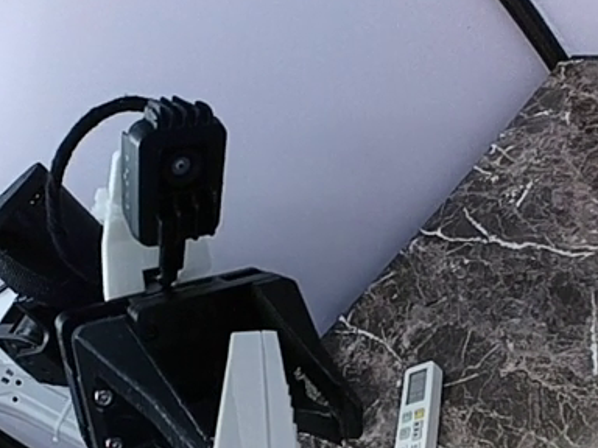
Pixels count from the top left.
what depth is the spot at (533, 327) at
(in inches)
about 18.1 inches
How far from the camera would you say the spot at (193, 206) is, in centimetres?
about 19.9 centimetres
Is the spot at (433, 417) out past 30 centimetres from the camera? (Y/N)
Y
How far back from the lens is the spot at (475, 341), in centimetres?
about 50.2 centimetres
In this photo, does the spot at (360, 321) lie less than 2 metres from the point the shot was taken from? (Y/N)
Y
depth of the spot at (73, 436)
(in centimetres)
about 47.2 centimetres
